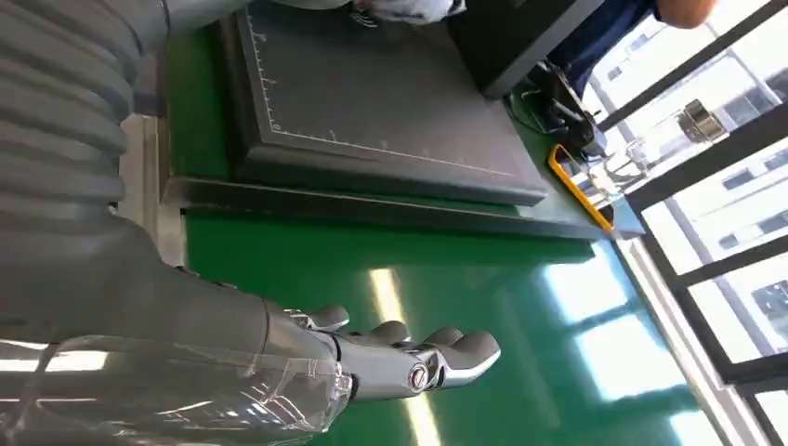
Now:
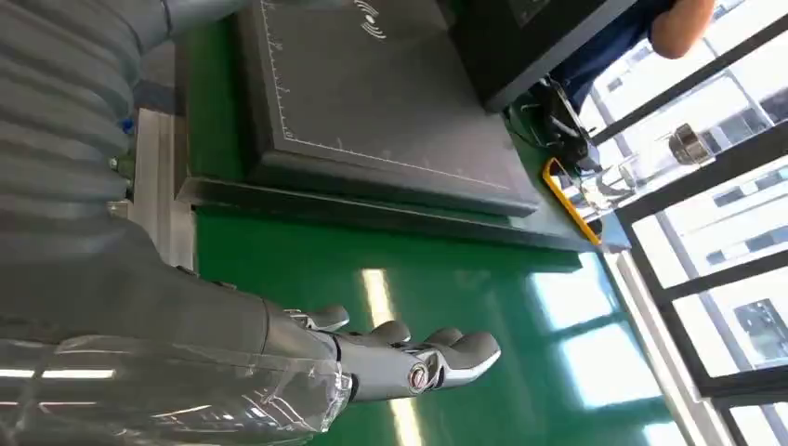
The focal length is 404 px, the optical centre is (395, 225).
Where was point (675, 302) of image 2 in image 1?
[690, 288]
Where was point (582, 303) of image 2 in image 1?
[596, 293]
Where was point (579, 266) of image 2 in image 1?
[591, 254]
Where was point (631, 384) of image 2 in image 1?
[652, 373]
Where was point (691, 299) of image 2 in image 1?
[707, 285]
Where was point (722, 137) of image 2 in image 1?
[727, 119]
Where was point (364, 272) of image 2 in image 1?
[368, 271]
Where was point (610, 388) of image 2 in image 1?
[631, 380]
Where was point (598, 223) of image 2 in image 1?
[609, 209]
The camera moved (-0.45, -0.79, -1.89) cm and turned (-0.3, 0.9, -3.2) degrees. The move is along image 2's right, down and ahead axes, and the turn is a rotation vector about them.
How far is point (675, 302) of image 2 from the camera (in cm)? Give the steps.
Match in image 1: (690, 288)
Lens distortion: small
With the camera's turn undone = (690, 288) rotated by (0.3, -0.9, 3.2) degrees = (676, 301)
Disparity in x = 676 - 675 = 1 px, too small to triangulate
Estimated depth ≈ 281.5 cm
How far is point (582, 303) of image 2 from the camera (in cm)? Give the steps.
Match in image 1: (596, 293)
Lens distortion: small
With the camera's turn undone = (596, 293) rotated by (0.3, -0.9, 3.2) degrees = (584, 301)
Disparity in x = 584 - 582 = 2 px, too small to triangulate
Estimated depth ≈ 70.4 cm
